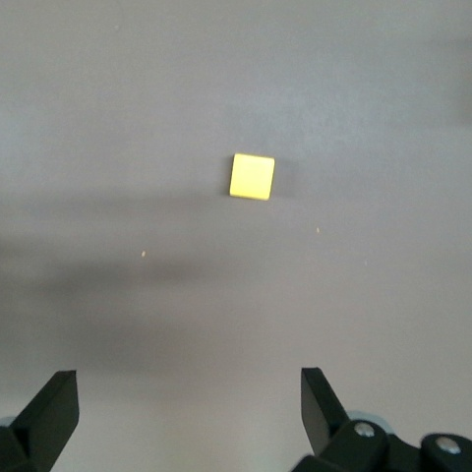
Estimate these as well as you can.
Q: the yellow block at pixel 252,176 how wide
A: 5cm
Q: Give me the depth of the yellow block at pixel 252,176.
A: 47cm
